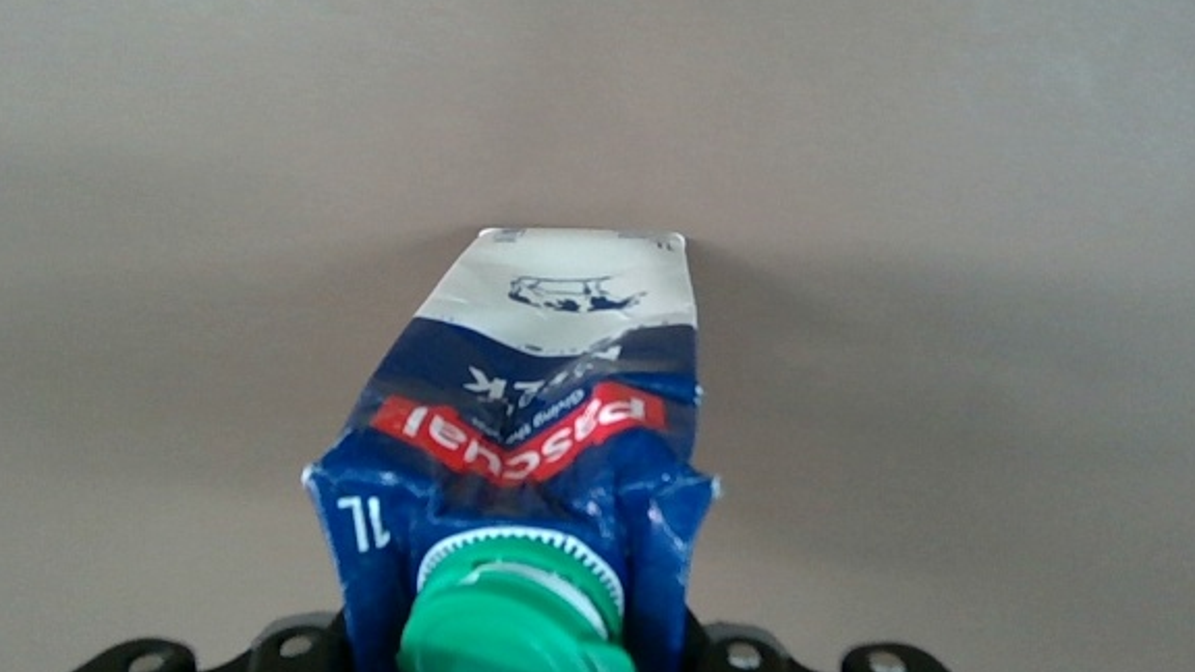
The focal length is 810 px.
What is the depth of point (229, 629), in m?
0.354
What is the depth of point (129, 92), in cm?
30.4
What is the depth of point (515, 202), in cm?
31.0
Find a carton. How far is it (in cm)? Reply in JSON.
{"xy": [525, 411], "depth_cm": 15.2}
